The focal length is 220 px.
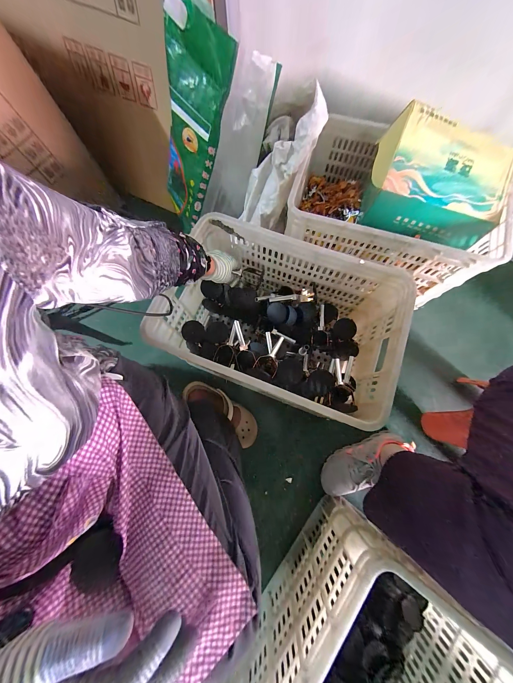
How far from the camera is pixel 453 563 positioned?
362 mm

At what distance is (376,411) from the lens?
0.446 metres

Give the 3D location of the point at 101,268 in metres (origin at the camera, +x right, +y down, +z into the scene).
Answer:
(-0.163, -0.077, 0.230)

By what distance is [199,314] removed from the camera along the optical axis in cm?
71.9

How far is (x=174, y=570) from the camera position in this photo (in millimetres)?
285

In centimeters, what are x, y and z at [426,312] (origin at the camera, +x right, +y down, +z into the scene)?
(62.8, -10.8, 80.6)

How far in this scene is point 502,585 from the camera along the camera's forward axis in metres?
0.322

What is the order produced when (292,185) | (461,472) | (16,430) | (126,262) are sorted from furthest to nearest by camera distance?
1. (292,185)
2. (461,472)
3. (126,262)
4. (16,430)

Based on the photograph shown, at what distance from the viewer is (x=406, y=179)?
0.551m

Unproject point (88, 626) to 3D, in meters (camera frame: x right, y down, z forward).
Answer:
(-0.128, 0.218, 0.167)

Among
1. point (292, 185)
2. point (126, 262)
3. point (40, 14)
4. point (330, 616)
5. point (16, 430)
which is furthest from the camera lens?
point (40, 14)

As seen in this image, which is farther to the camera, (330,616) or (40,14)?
(40,14)

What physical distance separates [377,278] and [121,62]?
992 mm

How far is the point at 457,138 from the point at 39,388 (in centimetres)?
95.3

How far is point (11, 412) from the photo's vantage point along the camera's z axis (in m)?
0.161

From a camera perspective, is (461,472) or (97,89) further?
(97,89)

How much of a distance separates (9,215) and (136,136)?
1.038 m

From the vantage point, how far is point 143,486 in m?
0.317

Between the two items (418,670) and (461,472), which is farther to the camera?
(418,670)

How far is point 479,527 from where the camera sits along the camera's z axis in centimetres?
37.6

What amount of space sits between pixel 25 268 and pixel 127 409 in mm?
229

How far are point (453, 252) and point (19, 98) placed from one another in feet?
4.505

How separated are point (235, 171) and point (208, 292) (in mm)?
365
